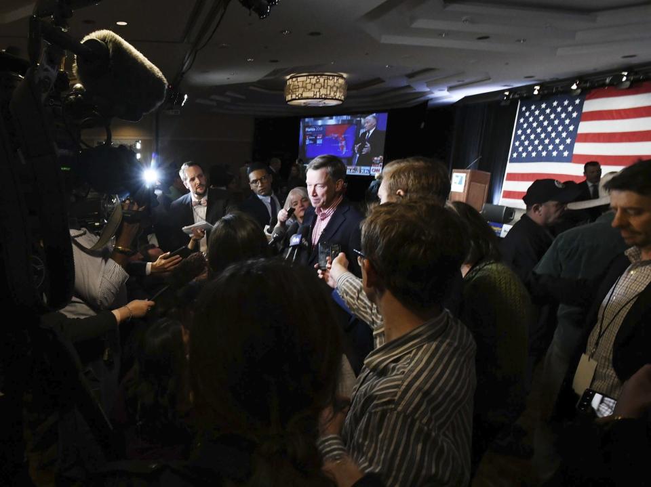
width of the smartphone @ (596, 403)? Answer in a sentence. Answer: From the image, the width of the smartphone @ (596, 403) is estimated at 0.07 m.
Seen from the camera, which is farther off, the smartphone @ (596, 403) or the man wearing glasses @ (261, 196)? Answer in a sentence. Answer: Given the smartphone @ (596, 403) and the man wearing glasses @ (261, 196), the farther one from the lens is the man wearing glasses.
